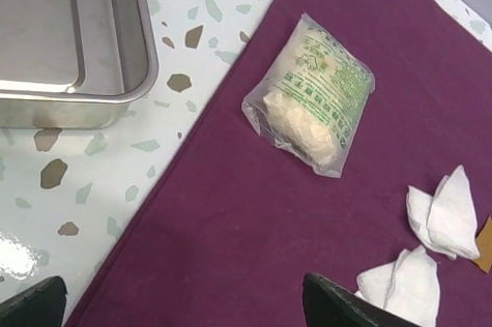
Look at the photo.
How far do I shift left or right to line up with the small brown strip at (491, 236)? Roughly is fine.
27 centimeters right
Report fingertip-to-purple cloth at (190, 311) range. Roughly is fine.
about 9 centimeters
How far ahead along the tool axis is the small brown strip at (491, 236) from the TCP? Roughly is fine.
about 15 centimeters
